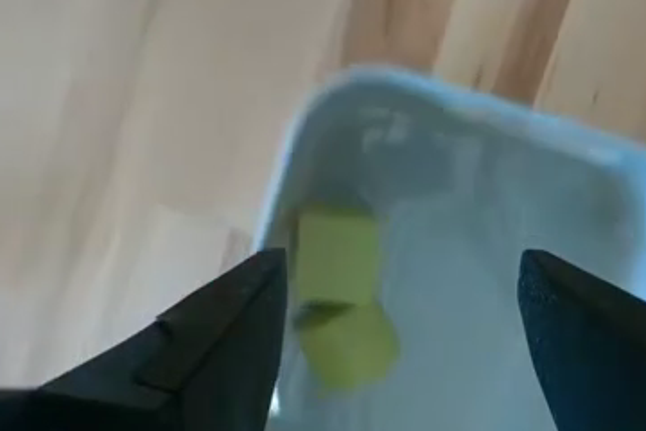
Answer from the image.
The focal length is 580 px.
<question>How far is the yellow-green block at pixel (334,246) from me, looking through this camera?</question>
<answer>20.8 cm</answer>
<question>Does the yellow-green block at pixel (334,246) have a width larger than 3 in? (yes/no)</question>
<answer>No</answer>
